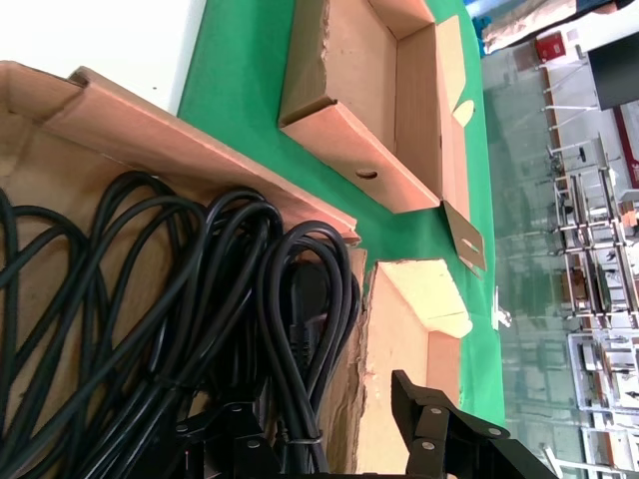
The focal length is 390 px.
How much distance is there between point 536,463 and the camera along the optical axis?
9.6cm

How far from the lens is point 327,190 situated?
323 mm

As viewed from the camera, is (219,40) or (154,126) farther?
(219,40)

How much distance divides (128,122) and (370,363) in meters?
0.21

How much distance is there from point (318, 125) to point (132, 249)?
15.1 cm

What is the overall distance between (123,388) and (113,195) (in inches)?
3.46

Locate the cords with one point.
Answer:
(199,289)

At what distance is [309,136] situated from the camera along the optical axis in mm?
289

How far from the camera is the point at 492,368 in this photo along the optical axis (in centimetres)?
52.6

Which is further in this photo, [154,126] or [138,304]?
[138,304]

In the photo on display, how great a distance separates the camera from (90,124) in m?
0.16

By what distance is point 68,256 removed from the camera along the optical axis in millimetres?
169

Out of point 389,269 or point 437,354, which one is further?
point 437,354

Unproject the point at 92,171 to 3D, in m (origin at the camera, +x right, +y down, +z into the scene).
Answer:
(-0.107, -0.033, 0.182)

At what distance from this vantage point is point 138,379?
0.561 ft

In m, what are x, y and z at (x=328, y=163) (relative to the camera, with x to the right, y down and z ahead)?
(0.006, -0.064, 0.322)

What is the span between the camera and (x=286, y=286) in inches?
8.41

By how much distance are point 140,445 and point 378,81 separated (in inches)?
15.88
